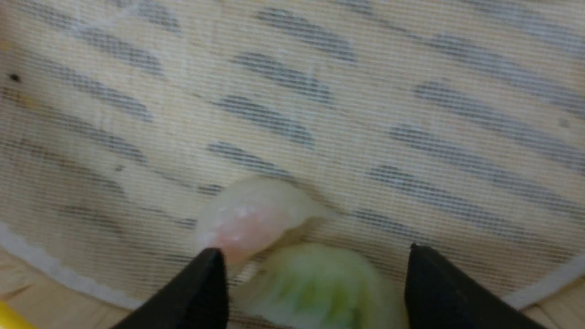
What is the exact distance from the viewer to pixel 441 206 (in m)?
0.125

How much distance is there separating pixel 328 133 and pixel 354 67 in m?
0.021

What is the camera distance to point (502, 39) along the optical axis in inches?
4.53

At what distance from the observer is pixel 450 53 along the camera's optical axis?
0.385 ft

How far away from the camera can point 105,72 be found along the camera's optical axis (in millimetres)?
127

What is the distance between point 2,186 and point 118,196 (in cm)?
3.3

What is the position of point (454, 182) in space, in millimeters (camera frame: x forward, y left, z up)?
(123, -45, -3)

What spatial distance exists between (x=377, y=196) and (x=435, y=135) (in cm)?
2.5

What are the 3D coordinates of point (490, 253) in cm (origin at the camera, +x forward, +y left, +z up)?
(12.5, -5.7, -2.5)

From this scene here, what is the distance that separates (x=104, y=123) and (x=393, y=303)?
0.104 metres

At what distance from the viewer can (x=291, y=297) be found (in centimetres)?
12.3

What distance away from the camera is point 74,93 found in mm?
128

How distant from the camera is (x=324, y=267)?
0.125 meters

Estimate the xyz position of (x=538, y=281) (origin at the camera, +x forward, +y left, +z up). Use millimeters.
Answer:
(124, -71, -33)

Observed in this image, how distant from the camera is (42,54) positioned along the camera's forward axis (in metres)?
0.125

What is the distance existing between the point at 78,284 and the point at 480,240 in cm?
12.1

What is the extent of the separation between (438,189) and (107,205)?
10.3cm

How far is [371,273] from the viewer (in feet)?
0.415
